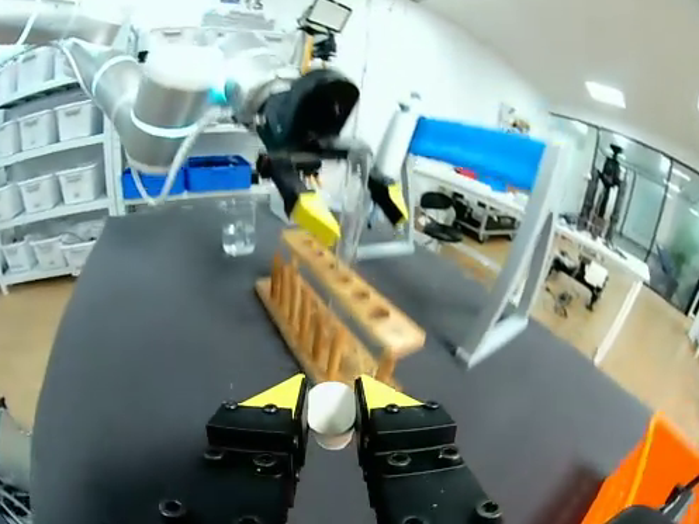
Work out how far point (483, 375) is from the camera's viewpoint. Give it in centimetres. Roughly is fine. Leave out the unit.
31
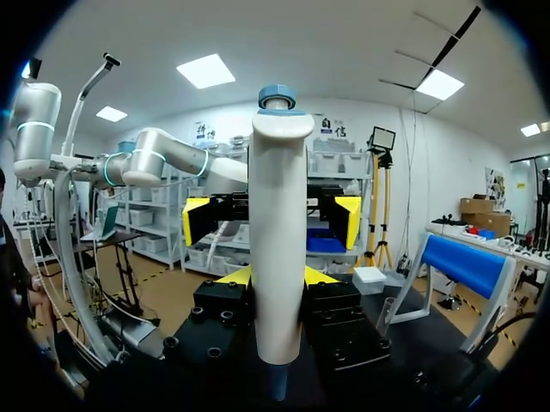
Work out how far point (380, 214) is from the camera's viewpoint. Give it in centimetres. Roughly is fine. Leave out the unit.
221
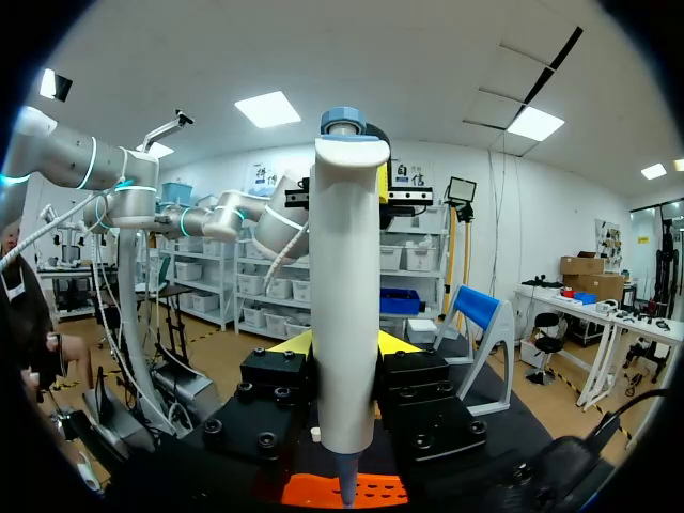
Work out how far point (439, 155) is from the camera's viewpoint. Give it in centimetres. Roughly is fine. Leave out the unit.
261
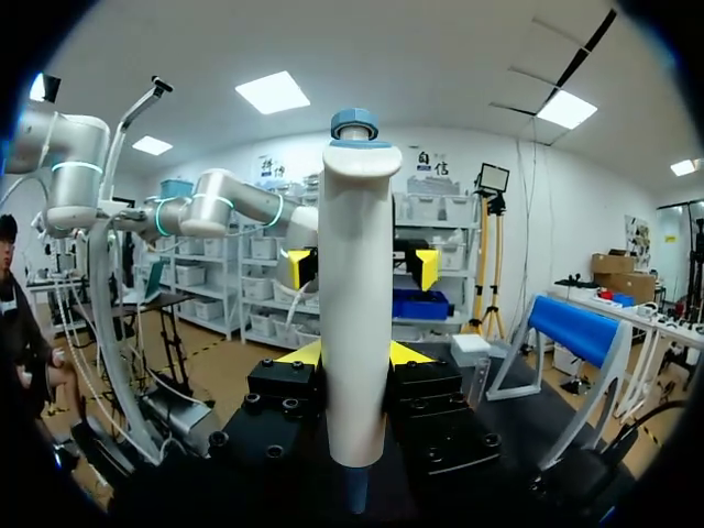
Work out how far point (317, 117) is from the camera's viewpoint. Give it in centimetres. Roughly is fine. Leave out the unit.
235
